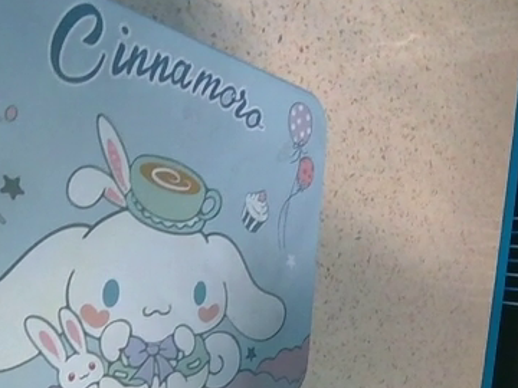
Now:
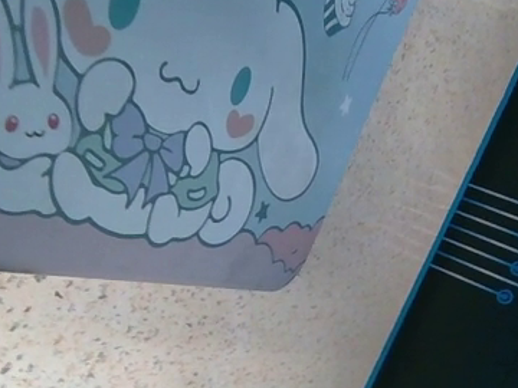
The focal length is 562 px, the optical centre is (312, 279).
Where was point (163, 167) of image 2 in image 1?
[164, 359]
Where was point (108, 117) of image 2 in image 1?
[121, 350]
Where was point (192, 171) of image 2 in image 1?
[185, 353]
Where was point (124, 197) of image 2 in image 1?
[145, 385]
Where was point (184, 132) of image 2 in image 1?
[171, 335]
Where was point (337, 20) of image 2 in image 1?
[257, 221]
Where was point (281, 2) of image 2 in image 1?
[208, 236]
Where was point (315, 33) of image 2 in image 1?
[243, 237]
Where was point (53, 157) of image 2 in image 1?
[97, 382]
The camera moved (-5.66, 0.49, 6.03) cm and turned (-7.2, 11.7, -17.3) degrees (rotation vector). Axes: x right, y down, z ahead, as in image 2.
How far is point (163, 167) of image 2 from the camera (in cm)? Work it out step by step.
Match in image 1: (164, 359)
Lens distortion: small
With the camera's turn undone = (164, 359) rotated by (7.2, -11.7, 17.3) degrees = (27, 223)
Parallax in x = 27 − 163 = -136 px
Pixels from centre = 27 − 312 = -285 px
Depth = (focal length × move right − pixels from centre × move ahead) / parallax = (562 × (-5.66) − (-285) × 6.03) / (-136) = (-3180.92 − (-1718.55)) / (-136) = -1462.37 / (-136) = 10.8 cm
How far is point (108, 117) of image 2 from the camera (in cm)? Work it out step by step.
Match in image 1: (121, 350)
Lens distortion: small
With the camera's turn undone = (121, 350) rotated by (7.2, -11.7, 17.3) degrees = (-20, 199)
Parallax in x = -20 − 108 = -128 px
Pixels from centre = -20 − 312 = -332 px
Depth = (focal length × move right − pixels from centre × move ahead) / parallax = (562 × (-5.66) − (-332) × 6.03) / (-128) = (-3180.92 − (-2001.96)) / (-128) = -1178.96 / (-128) = 9.2 cm
